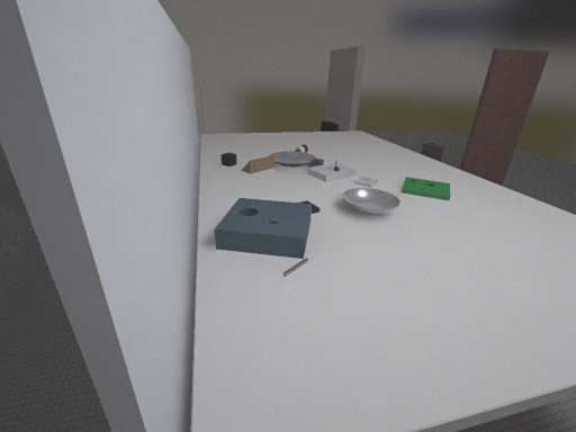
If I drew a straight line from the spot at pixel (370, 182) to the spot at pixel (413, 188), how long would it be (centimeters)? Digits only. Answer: 14.3
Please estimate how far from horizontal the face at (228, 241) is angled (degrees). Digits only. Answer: 90
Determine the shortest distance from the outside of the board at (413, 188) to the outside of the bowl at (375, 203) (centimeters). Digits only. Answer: 12.4
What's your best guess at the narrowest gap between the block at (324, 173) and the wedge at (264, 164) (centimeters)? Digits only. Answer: 15.0
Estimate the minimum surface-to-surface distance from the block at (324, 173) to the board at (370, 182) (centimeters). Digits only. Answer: 3.9
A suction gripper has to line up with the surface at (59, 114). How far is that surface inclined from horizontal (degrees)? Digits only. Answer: 90
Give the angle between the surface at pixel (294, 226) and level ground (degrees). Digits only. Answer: 0
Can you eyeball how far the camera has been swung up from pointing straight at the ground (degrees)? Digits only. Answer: 64
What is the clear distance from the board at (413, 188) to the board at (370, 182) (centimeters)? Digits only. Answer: 8.7
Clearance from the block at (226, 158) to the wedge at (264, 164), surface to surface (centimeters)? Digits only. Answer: 7.1
